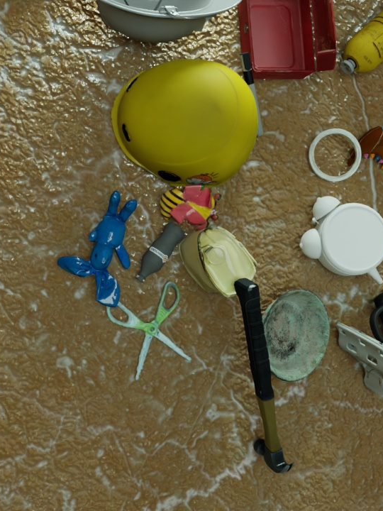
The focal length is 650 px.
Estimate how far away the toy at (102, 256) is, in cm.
102.8
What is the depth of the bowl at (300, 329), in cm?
110.9
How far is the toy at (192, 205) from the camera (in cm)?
107.7
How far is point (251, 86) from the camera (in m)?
1.10
